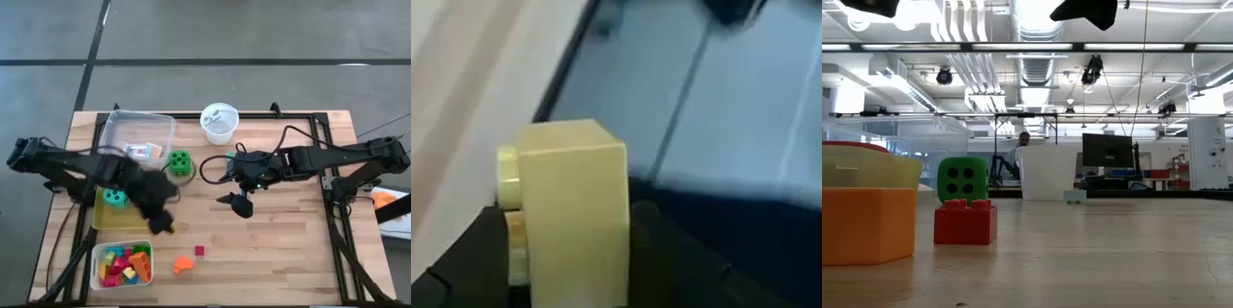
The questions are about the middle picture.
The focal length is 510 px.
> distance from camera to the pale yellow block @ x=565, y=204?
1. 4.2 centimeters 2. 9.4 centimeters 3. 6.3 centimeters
2. 9.4 centimeters
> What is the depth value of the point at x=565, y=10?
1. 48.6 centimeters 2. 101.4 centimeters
1. 48.6 centimeters
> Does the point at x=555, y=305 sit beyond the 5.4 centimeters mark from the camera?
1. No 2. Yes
2. Yes
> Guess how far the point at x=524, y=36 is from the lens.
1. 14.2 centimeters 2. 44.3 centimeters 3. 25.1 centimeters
2. 44.3 centimeters
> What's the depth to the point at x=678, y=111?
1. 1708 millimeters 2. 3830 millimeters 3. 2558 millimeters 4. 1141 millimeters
3. 2558 millimeters
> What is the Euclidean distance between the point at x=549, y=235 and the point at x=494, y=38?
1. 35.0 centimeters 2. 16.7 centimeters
1. 35.0 centimeters
